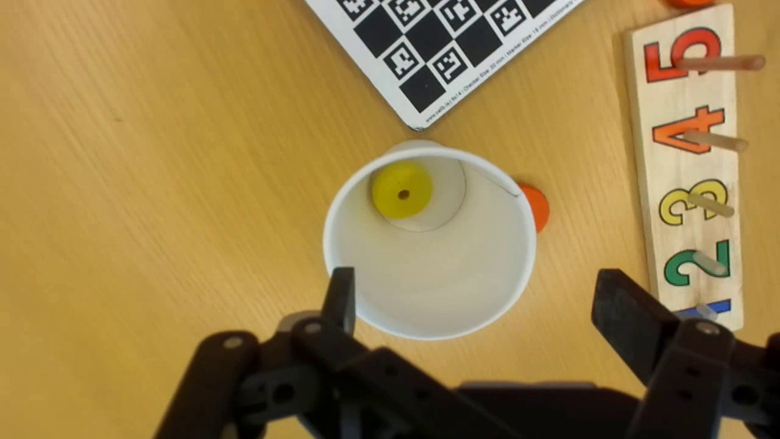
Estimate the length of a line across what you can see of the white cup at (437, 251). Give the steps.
True size: about 8.7 cm
Edges: (376, 158), (487, 325)
Size in pixels = sqrt((487 - 376)^2 + (325 - 158)^2) = 201 px
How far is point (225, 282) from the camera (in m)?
0.313
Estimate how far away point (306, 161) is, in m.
0.283
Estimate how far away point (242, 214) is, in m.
0.296
